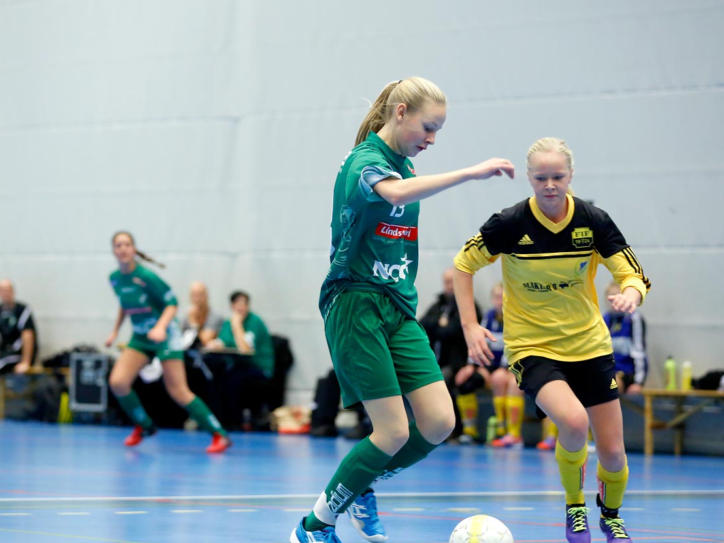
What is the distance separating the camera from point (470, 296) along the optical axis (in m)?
5.89

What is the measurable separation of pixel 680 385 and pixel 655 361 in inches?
15.9

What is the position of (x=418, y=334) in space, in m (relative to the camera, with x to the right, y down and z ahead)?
(0.23, 0.25, 5.11)

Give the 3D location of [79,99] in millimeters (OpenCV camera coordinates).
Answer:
(-4174, -2538, 18736)

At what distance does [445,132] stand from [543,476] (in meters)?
6.37

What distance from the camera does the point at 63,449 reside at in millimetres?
12183

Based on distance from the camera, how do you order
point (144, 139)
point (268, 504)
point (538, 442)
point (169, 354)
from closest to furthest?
point (268, 504)
point (169, 354)
point (538, 442)
point (144, 139)

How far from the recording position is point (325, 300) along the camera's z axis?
16.8 ft

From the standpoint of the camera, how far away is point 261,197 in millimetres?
17076

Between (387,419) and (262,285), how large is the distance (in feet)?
40.2

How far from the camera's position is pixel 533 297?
5854mm

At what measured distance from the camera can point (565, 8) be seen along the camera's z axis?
1470 centimetres

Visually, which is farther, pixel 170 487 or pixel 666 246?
pixel 666 246

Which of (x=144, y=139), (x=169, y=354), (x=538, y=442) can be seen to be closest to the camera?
(x=169, y=354)

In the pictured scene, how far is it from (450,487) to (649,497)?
1368 mm

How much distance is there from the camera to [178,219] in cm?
1777

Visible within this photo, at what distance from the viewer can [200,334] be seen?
53.5 ft

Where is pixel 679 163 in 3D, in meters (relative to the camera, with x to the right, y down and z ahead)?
(3.46, -1.18, 13.92)

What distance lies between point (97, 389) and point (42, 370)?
139 cm

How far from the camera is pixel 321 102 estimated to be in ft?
54.3

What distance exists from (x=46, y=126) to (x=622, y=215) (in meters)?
9.14

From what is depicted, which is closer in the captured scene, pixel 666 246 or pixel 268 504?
pixel 268 504
